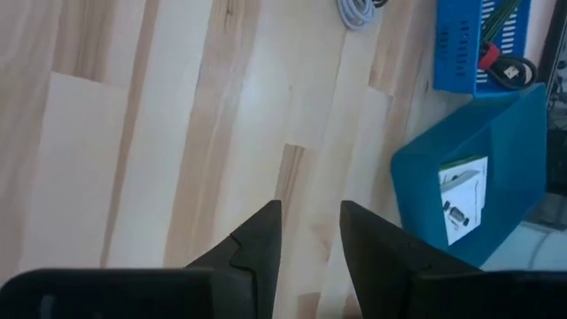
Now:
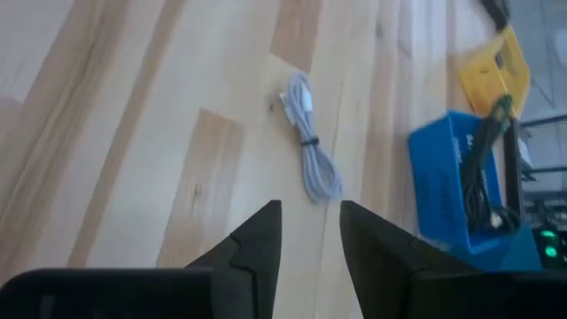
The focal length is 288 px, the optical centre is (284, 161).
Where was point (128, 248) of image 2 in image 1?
[179, 47]
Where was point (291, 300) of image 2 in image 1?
[308, 115]
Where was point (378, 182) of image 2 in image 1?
[398, 28]
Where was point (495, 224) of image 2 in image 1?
[509, 77]
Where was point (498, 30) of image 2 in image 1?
out of view
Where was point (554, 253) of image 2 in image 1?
out of view
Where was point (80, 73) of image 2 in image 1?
out of view
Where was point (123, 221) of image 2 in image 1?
[174, 25]
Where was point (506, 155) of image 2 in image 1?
[554, 21]
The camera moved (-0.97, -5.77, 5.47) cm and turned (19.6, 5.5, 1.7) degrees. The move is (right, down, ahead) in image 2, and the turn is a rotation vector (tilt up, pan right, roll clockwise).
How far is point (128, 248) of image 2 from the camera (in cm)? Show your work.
In image 1: (179, 47)
Lens distortion: small
With the camera's turn undone = (179, 47) rotated by (-19.6, -5.5, -1.7) degrees = (153, 152)
Disparity in y = 152 - 248 = -96 px
Pixels from centre = 152 - 161 = -9 px
Depth = (focal length * move down - pixels from centre * move ahead) / disparity = (288 * (-5.77) - (-9) * 5.47) / (-96) = (-1661.76 - (-49.23)) / (-96) = -1612.53 / (-96) = 16.8 cm
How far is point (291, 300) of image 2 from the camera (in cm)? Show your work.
In image 1: (308, 115)
Lens distortion: small
With the camera's turn undone = (308, 115) rotated by (-19.6, -5.5, -1.7) degrees = (280, 214)
Disparity in y = 214 - 300 = -86 px
Pixels from centre = 214 - 161 = 53 px
Depth = (focal length * move down - pixels from centre * move ahead) / disparity = (288 * (-5.77) - 53 * 5.47) / (-86) = (-1661.76 - 289.91) / (-86) = -1951.67 / (-86) = 22.7 cm
